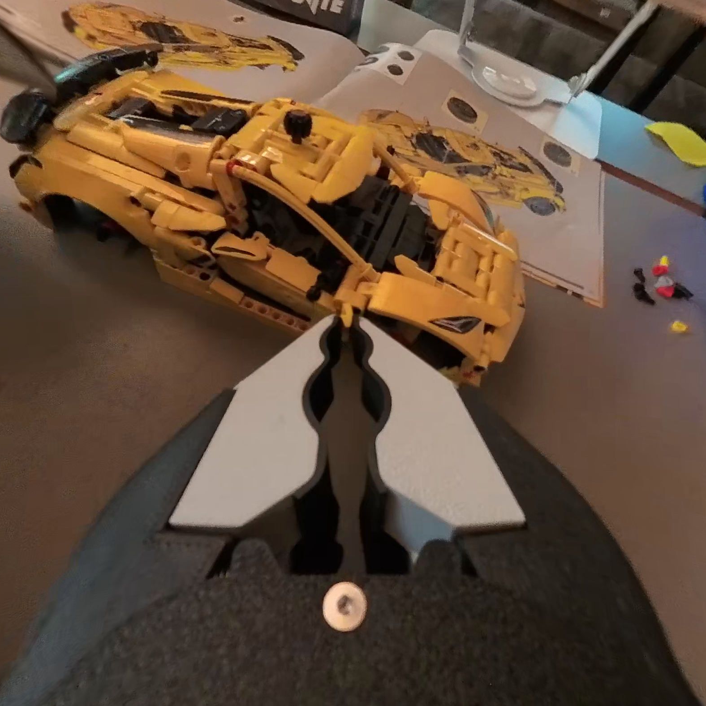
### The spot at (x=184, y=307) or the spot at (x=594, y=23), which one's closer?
spot at (x=184, y=307)

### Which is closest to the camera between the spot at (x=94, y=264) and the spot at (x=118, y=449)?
spot at (x=118, y=449)

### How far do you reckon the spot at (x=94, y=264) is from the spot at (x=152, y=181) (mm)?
63

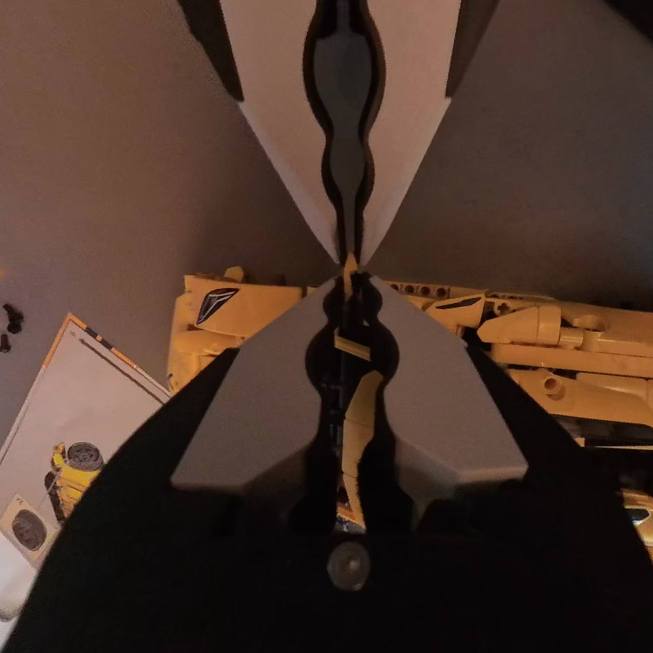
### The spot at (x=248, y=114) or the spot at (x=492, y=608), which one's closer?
spot at (x=492, y=608)

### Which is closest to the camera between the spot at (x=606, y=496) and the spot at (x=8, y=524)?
spot at (x=606, y=496)

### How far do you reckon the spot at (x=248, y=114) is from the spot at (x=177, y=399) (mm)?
83

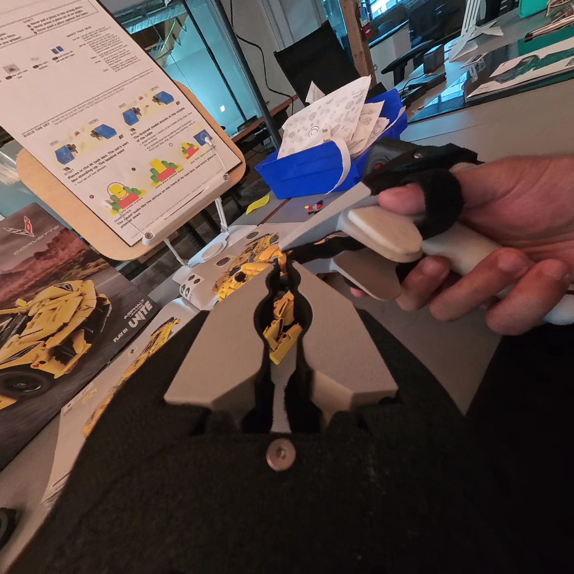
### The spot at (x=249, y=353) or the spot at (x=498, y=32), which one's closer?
spot at (x=249, y=353)

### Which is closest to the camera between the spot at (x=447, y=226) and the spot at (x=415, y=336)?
spot at (x=447, y=226)

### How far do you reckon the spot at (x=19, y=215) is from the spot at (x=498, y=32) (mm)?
1441

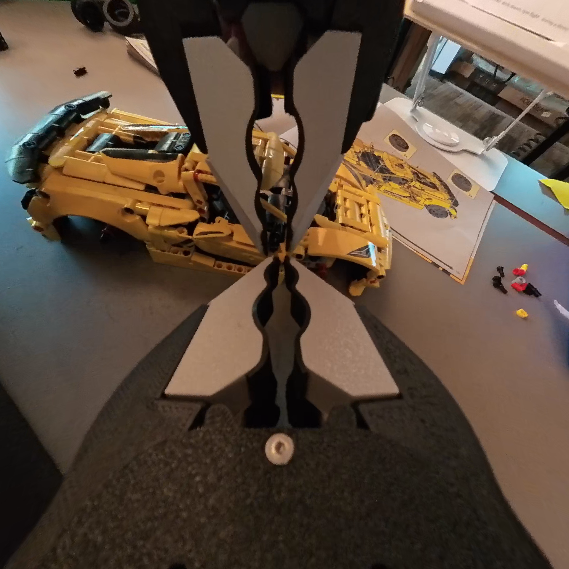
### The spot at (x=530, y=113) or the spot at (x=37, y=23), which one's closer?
spot at (x=37, y=23)

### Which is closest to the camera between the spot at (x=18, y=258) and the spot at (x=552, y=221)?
spot at (x=18, y=258)

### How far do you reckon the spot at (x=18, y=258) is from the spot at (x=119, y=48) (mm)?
363

